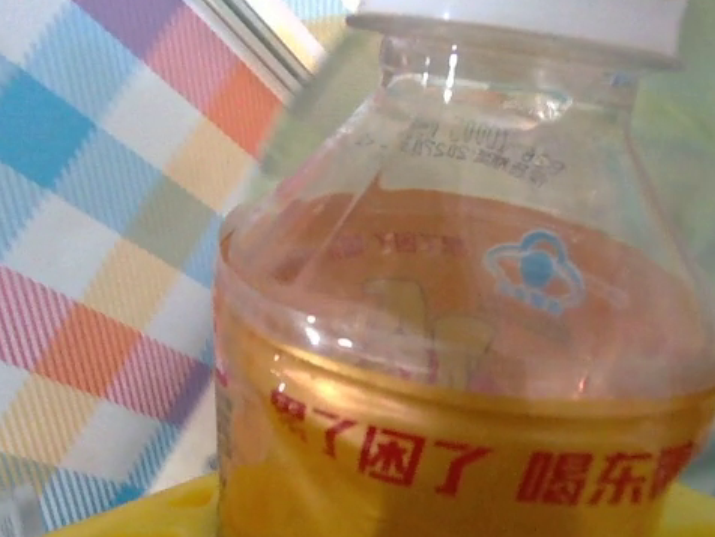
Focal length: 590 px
Which one is deeper in the image, the spot at pixel [199, 172] or the spot at pixel [15, 12]?
=> spot at pixel [199, 172]
The spot at pixel [78, 97] is how far from the camera (cm)? Just the number.
=> 63.8
Pick the nearer of the spot at pixel [232, 530] and the spot at pixel [266, 83].
=> spot at pixel [232, 530]
quick q: the spot at pixel [174, 297] under 50 cm from the cam?
=> no
How much distance lies between the spot at pixel [174, 297] and the spot at pixel [78, 97], point to point (cm)? Just the number.
=> 25.5
